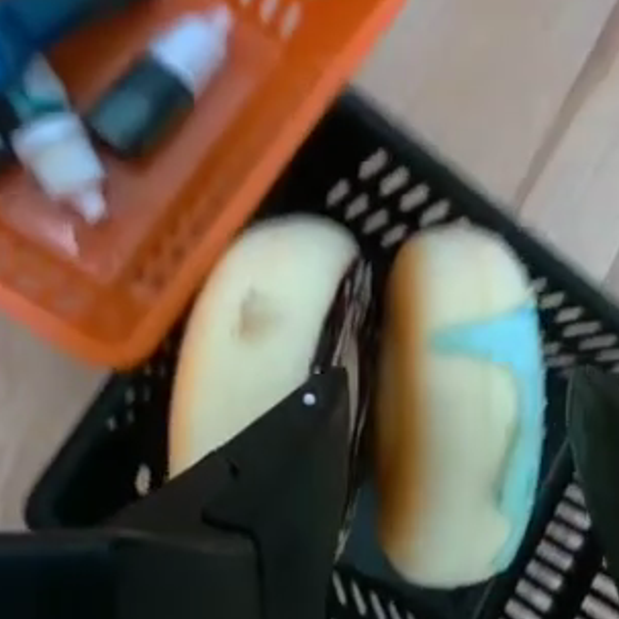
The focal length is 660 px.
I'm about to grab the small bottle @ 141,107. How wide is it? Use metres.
0.017 m
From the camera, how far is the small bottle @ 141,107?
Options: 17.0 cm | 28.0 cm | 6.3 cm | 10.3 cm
17.0 cm
